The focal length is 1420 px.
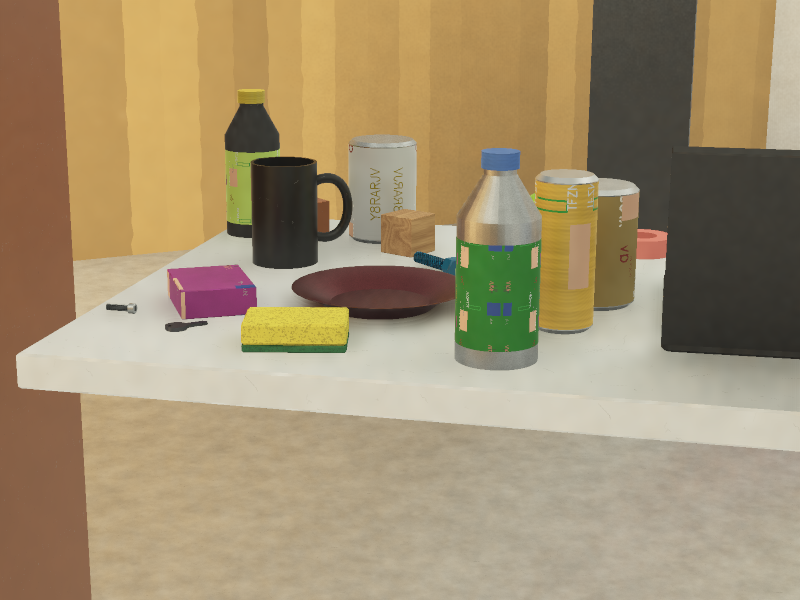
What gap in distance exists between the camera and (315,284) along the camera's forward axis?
131.4 centimetres

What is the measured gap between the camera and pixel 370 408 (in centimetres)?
108.7

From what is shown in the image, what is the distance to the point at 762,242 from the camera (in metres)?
1.05

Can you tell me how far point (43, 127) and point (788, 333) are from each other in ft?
3.09

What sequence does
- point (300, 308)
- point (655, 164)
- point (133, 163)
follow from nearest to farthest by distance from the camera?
point (300, 308) → point (655, 164) → point (133, 163)

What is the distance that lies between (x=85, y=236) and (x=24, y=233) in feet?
10.73

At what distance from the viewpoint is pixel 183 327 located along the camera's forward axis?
1.21m

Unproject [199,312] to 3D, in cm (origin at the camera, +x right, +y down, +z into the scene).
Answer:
(-17.6, 1.1, 124.6)

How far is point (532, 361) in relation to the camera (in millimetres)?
1120

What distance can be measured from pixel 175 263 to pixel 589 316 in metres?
0.46

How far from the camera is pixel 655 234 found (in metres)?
1.51

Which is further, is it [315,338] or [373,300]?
[373,300]

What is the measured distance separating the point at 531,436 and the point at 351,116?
89.01 inches

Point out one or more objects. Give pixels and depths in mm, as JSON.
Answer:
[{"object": "bottle", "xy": [498, 269], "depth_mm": 1086}, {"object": "box", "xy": [211, 291], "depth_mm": 1245}]

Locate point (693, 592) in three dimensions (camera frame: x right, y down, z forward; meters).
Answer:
(0.508, 0.506, 2.459)

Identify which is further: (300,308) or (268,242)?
(268,242)

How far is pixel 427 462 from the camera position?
9.997 ft

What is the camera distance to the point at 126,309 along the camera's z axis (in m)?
1.26
